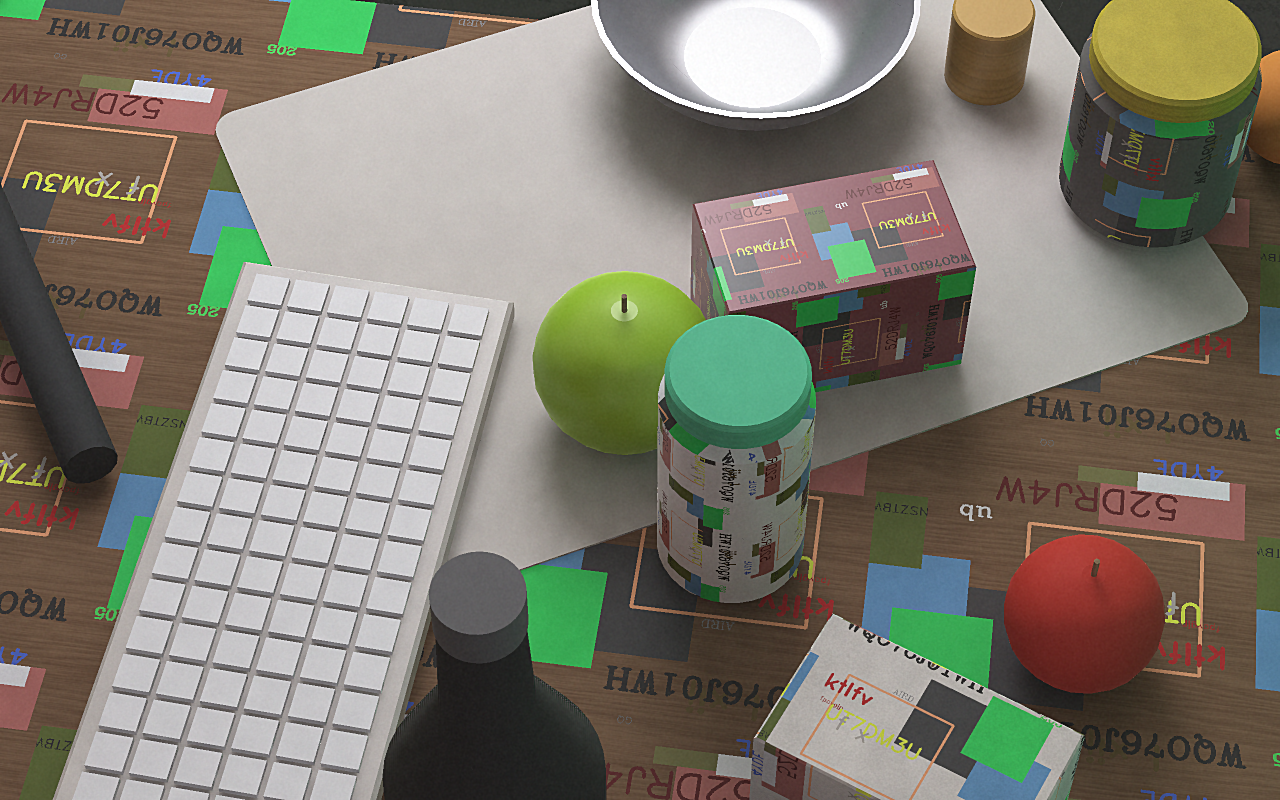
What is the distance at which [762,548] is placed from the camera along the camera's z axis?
3.753ft

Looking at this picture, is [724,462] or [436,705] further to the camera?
[724,462]

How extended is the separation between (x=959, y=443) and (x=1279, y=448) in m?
0.14

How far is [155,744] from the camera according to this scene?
112.2 centimetres

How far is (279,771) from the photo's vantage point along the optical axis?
3.655 ft

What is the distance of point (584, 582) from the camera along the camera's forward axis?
3.902ft

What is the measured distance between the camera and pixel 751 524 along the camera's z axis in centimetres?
112.6

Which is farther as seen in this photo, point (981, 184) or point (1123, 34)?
point (981, 184)

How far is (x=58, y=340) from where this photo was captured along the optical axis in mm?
1239

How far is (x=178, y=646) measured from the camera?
1.15 meters

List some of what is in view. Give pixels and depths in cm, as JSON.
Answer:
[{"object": "cylinder", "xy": [988, 49], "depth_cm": 131.9}]

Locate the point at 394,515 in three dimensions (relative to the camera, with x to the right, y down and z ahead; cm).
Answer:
(-10.7, 5.0, 118.8)

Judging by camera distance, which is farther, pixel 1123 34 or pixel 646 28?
pixel 646 28

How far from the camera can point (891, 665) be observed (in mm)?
968

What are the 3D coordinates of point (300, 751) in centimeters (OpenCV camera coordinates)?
(-14.0, 14.5, 112.0)

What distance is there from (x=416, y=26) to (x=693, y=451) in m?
0.39

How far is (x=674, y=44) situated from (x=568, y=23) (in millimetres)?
57

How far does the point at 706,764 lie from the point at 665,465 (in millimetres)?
127
